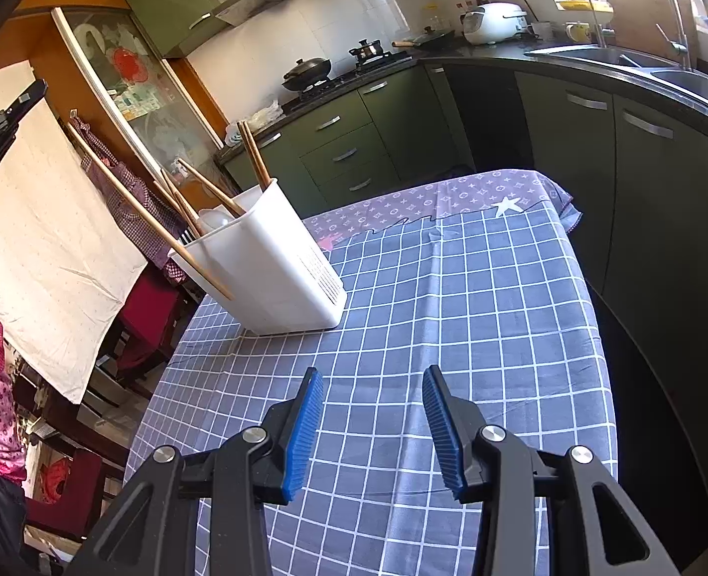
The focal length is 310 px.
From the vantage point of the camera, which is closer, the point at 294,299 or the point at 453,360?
the point at 453,360

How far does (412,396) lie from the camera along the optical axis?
0.234 metres

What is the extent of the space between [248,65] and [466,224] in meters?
2.145

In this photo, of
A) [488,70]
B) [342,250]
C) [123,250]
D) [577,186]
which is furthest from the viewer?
[123,250]

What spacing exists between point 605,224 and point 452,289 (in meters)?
0.699

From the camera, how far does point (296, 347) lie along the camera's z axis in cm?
33.6

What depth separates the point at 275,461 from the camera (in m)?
0.072

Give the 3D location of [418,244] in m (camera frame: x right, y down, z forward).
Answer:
(0.076, -0.052, 0.357)

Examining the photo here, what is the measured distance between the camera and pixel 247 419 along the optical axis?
29.7cm

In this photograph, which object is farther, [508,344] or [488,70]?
[488,70]

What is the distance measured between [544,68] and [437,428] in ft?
2.828

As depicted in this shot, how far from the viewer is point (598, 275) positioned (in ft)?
2.529

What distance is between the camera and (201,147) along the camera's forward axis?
4.845 feet

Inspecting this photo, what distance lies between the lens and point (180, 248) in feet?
0.860

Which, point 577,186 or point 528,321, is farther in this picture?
point 577,186

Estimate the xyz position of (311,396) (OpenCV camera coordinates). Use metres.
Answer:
(-0.015, 0.038, 0.103)

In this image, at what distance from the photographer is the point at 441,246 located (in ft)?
1.104

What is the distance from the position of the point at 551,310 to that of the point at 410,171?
69.18 inches

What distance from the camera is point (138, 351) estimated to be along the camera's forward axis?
47.45 inches

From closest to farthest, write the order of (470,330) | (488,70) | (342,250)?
1. (470,330)
2. (342,250)
3. (488,70)

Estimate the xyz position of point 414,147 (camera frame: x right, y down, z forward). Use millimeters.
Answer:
(356, -849, 1688)

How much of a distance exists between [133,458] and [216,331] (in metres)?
0.268

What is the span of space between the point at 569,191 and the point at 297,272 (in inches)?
35.27
